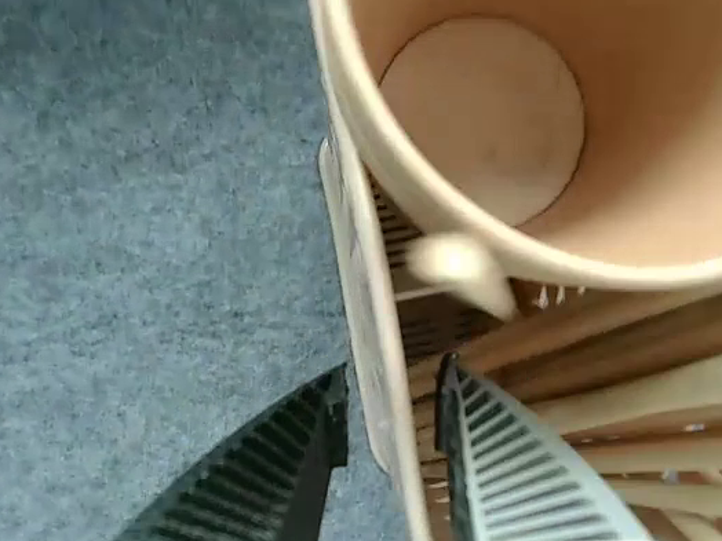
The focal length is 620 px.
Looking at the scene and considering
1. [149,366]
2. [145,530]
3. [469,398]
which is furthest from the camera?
[149,366]

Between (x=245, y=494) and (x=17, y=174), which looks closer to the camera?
(x=245, y=494)

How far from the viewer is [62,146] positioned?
0.793 feet

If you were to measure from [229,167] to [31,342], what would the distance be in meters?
0.10

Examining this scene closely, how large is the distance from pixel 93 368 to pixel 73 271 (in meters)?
0.04

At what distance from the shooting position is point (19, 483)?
0.23m

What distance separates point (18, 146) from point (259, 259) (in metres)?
0.10

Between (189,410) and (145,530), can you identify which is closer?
(145,530)

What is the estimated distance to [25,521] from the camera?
230 mm

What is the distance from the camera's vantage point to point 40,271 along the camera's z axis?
237mm

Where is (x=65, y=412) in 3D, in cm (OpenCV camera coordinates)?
(-10.9, 5.3, 23.4)

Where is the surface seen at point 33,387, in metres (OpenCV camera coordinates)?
(-0.121, 0.043, 0.234)

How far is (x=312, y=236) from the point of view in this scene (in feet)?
0.81

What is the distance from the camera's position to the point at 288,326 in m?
0.24

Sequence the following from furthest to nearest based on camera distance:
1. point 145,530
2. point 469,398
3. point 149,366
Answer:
point 149,366
point 469,398
point 145,530

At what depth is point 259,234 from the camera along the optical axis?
24.5 cm

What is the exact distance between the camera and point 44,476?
0.23m

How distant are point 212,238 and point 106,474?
9.6 centimetres

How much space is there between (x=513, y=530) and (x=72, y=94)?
0.23 m

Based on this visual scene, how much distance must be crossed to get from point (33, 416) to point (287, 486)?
17.5 centimetres

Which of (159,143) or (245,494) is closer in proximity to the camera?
(245,494)

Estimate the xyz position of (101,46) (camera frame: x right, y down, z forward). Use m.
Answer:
(-0.100, -0.086, 0.247)

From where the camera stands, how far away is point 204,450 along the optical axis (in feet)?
0.77
